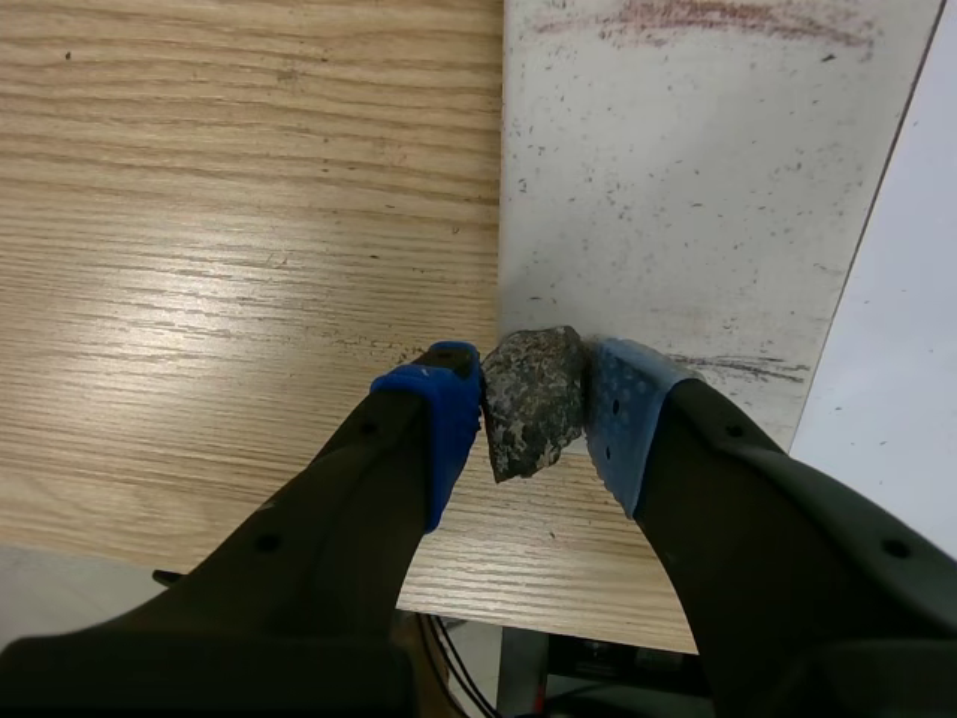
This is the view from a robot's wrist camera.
the rough dark grey mineral at x=533, y=374 size along longest axis	3.1 cm.
width across the rough dark grey mineral at x=533, y=374	2.2 cm.
distance camera to the rough dark grey mineral at x=533, y=374	12.4 cm.
